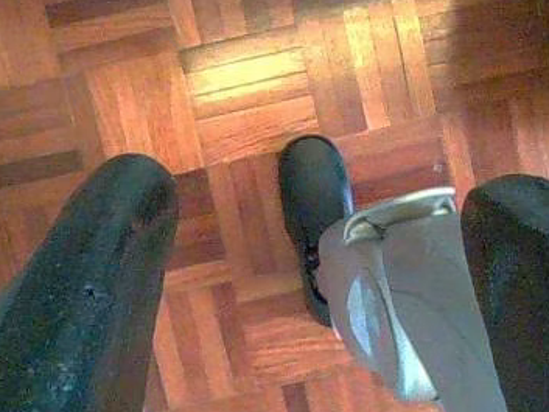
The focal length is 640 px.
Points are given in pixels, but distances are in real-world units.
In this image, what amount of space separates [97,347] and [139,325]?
0.019 metres

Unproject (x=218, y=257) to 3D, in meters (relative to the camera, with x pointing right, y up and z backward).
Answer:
(-0.060, -0.053, -0.672)

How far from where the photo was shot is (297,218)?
0.641 m

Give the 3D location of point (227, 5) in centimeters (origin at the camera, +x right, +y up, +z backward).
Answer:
(-4.9, 20.5, -63.1)

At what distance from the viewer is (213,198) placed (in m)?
0.662

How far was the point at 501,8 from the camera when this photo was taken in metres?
0.636

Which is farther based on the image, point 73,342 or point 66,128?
point 66,128

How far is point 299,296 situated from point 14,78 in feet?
1.227

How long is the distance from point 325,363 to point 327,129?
0.251m

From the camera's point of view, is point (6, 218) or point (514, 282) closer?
point (514, 282)

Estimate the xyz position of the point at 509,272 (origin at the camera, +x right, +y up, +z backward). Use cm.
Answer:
(3.3, -0.9, -8.9)

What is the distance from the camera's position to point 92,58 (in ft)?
2.095

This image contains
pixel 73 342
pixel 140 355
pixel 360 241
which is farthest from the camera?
pixel 360 241

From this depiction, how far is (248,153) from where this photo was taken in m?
0.656

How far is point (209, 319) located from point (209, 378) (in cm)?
6.6

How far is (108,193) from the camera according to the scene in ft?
0.281

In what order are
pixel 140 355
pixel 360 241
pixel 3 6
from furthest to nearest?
1. pixel 3 6
2. pixel 360 241
3. pixel 140 355

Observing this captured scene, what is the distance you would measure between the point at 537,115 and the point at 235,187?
32.5cm

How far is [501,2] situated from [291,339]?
416 mm

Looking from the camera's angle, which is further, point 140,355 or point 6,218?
point 6,218

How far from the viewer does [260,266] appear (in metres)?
0.674

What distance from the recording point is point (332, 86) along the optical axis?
64.7 centimetres

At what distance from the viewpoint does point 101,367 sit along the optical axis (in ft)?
0.214
